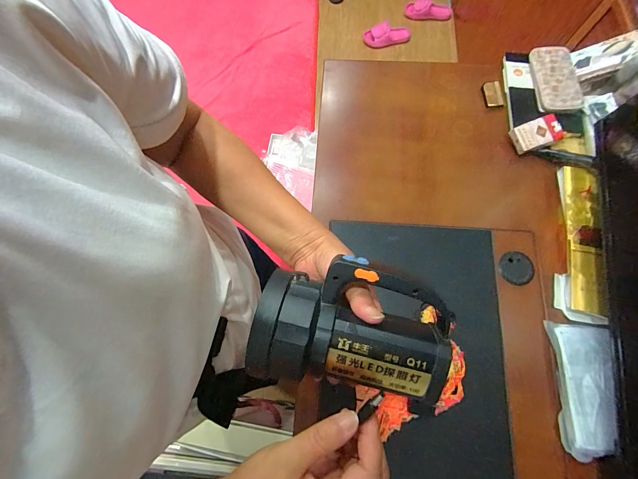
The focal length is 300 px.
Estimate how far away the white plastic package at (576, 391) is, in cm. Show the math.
Edge pixels: (571, 323), (591, 461)
Physical size ≈ 22.8 cm
Size in the image = √((591 - 571)² + (461 - 323)²) = 139 px
Distance from the camera = focal length × physical size / size in the image = 300 × 22.8 / 139 = 49.2 cm
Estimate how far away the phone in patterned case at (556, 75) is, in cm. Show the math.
Edge pixels: (548, 46), (563, 112)
Physical size ≈ 14.6 cm
Size in the image = √((563 - 548)² + (112 - 46)²) = 68 px
Distance from the camera = focal length × physical size / size in the image = 300 × 14.6 / 68 = 64.4 cm
